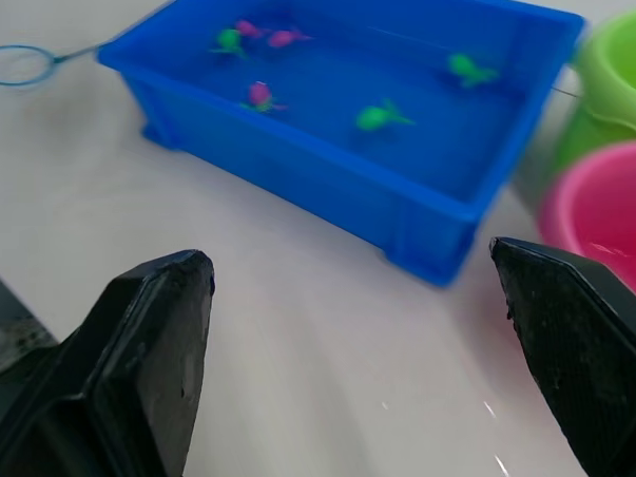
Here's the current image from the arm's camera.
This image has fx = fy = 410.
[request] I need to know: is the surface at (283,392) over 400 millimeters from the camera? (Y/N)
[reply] N
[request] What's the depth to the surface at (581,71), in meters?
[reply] Looking through the camera, the surface at (581,71) is about 0.238 meters away.
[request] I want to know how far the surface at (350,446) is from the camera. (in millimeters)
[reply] The surface at (350,446) appears at a camera distance of 221 millimeters.
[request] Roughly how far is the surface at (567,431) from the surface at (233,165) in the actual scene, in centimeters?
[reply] The surface at (233,165) lies at a distance from the surface at (567,431) of about 27.7 centimeters.
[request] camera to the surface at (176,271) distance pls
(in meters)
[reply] Relative to the camera, the surface at (176,271) sits at a depth of 0.078 meters.
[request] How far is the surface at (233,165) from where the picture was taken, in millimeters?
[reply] The surface at (233,165) sits 311 millimeters from the camera.
